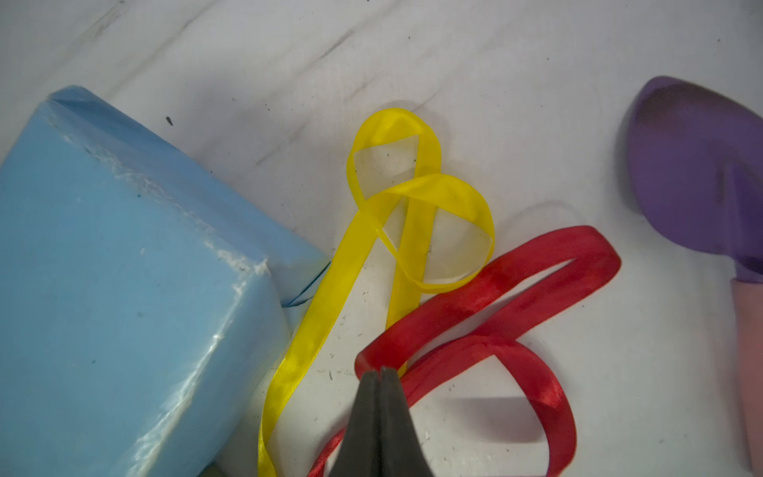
Gripper frame: the red ribbon at (578, 245)'s up/down offset from the tool axis? Use mm.
up: 11 mm
Compute the displacement from the fingertips to the yellow ribbon at (433, 189) in the end-effector frame.
A) right: 34 mm, up: 36 mm, forward: 97 mm
B) left: 34 mm, down: 36 mm, forward: 97 mm
C) right: 34 mm, down: 36 mm, forward: 97 mm
D) left: 34 mm, up: 36 mm, forward: 97 mm
A)
What depth would a depth sensor at the camera report for the red ribbon at (578, 245)?
A) 306 mm
B) 1141 mm
C) 591 mm
D) 158 mm
D)
Need the left-right offset of the red ribbon at (578, 245) wrt the fingertips.
A) right: 118 mm
B) left: 118 mm
A)
